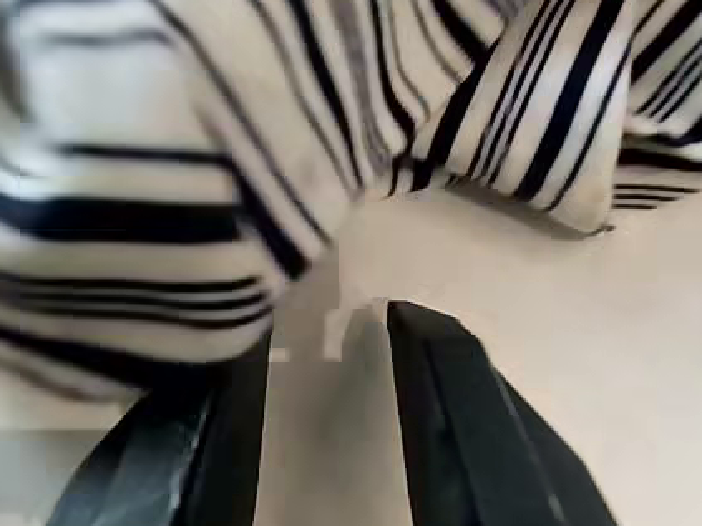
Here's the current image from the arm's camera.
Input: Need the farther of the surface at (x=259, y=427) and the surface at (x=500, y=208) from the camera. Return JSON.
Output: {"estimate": "surface at (x=500, y=208)"}
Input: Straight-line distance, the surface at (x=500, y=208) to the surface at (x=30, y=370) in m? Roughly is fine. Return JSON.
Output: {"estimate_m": 0.10}
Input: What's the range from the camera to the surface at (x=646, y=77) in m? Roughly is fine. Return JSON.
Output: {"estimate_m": 0.11}
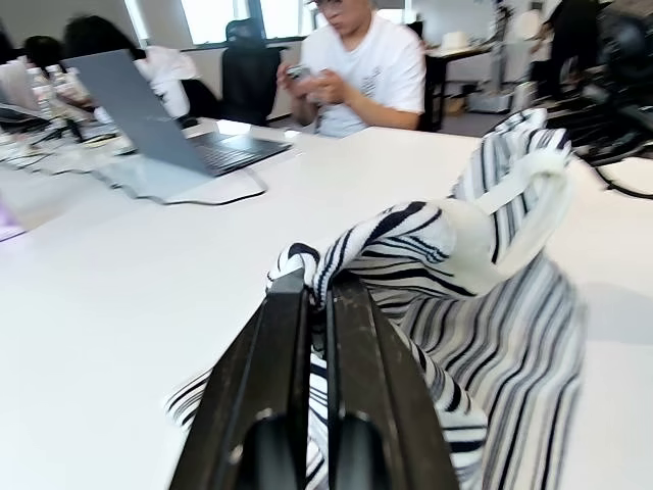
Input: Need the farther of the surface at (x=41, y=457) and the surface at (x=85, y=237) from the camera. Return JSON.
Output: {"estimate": "surface at (x=85, y=237)"}
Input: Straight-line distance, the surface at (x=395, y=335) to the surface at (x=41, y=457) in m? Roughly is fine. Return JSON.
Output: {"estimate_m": 0.29}
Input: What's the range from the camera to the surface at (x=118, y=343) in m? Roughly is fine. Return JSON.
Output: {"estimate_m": 0.30}
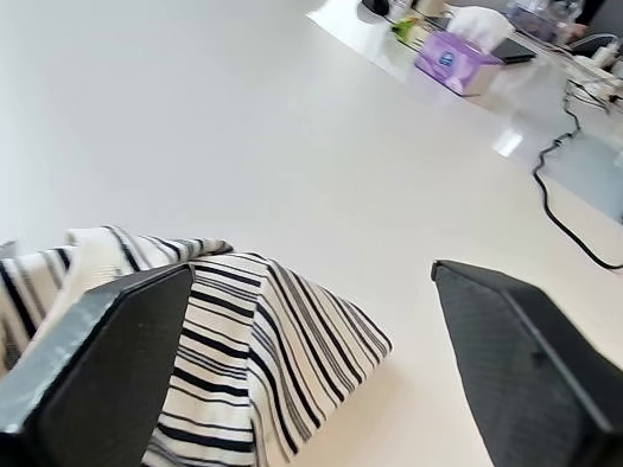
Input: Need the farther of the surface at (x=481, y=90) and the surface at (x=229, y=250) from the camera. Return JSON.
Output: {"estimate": "surface at (x=481, y=90)"}
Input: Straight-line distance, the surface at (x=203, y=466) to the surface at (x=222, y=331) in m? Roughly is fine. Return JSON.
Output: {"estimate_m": 0.06}
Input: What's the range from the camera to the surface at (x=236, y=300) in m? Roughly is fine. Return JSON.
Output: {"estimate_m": 0.18}
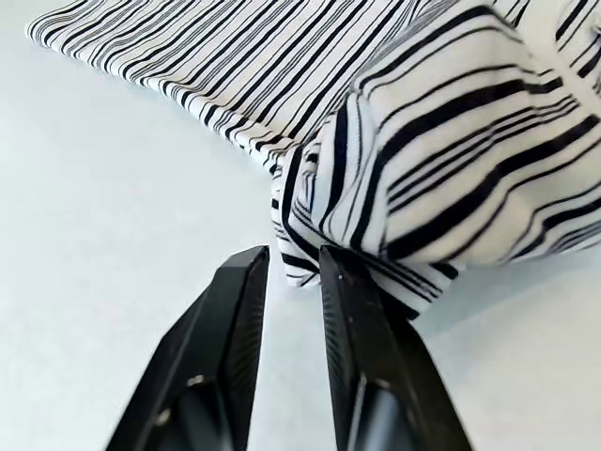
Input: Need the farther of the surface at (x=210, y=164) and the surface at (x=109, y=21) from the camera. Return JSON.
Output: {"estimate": "surface at (x=109, y=21)"}
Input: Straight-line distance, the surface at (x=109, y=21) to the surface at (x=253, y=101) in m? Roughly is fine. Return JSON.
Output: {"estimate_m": 0.17}
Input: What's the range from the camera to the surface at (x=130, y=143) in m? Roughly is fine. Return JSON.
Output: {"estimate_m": 0.18}
